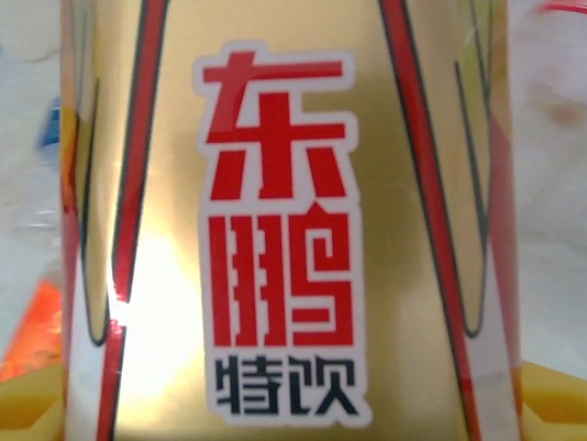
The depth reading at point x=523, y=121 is 9 inches.
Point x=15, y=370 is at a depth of 10 inches.
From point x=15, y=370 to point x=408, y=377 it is 11 inches.
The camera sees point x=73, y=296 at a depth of 2 inches.
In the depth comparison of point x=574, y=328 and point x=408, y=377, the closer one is point x=408, y=377.
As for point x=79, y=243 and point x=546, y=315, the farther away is point x=546, y=315.
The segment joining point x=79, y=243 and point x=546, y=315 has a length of 8 inches.
